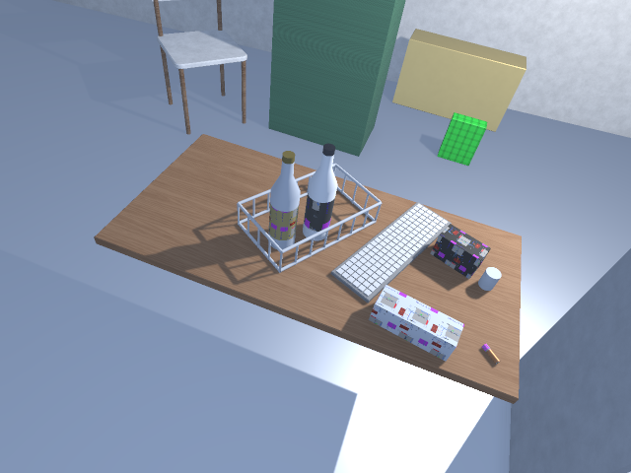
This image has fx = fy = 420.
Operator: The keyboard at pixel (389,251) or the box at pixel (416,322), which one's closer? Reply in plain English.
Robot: The box is closer.
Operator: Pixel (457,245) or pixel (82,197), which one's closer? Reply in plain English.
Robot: Pixel (457,245) is closer.
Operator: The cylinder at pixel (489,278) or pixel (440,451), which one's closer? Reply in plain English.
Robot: The cylinder at pixel (489,278) is closer.
